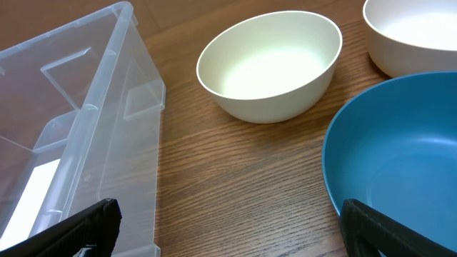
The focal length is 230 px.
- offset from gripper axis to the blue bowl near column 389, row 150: right by 15.1cm, down by 3.6cm
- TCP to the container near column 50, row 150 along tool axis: 25.6cm
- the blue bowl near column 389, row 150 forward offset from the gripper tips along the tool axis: 11.4cm
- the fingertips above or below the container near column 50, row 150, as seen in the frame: below
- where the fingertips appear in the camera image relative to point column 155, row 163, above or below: below
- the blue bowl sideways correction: right by 15.1cm
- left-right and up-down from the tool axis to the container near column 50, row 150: left by 29.4cm, down by 12.1cm
